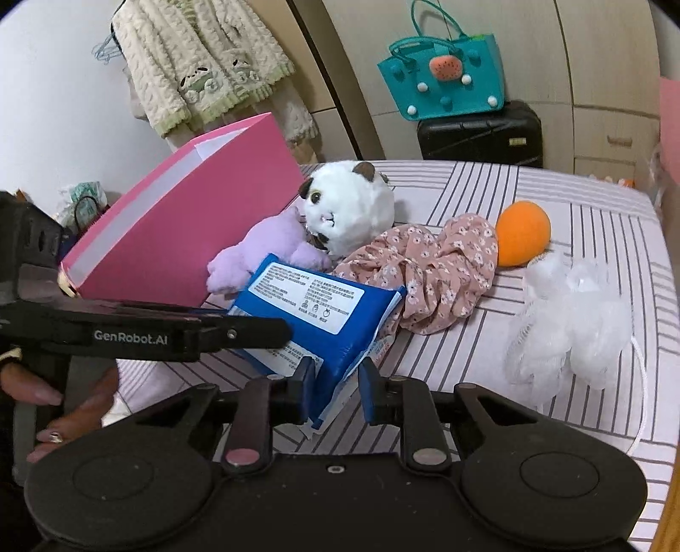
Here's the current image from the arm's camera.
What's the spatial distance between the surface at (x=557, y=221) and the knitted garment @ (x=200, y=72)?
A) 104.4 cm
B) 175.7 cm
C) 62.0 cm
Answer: A
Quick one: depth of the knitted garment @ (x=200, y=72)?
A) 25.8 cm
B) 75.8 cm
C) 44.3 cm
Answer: B
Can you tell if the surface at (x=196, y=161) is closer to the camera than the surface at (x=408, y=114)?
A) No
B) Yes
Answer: B
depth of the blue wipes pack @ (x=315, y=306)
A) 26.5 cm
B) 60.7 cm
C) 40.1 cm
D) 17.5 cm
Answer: D
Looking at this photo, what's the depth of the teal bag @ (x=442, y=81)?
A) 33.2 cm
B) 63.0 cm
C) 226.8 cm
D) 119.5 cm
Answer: B
